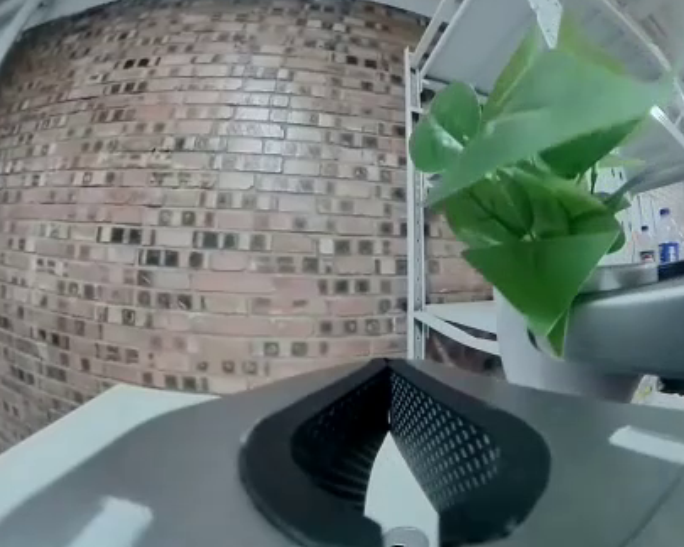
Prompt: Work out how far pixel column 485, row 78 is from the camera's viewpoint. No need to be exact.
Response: about 69 centimeters

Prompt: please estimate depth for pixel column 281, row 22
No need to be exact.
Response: about 74 centimeters

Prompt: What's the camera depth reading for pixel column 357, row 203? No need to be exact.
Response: about 77 centimeters

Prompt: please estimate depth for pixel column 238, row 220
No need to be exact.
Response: about 74 centimeters

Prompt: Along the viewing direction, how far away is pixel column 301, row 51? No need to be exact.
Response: about 75 centimeters

